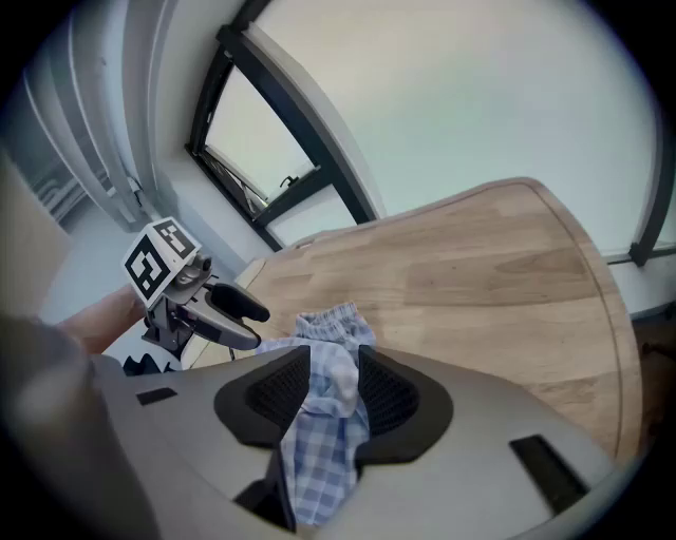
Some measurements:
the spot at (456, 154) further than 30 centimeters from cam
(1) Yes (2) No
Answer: (1)
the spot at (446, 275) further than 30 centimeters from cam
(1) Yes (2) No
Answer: (2)
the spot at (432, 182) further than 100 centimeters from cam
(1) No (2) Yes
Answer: (1)
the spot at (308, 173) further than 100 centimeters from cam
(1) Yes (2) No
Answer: (2)
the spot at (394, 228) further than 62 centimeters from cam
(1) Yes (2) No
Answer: (2)
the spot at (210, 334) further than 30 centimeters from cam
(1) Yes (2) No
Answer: (2)
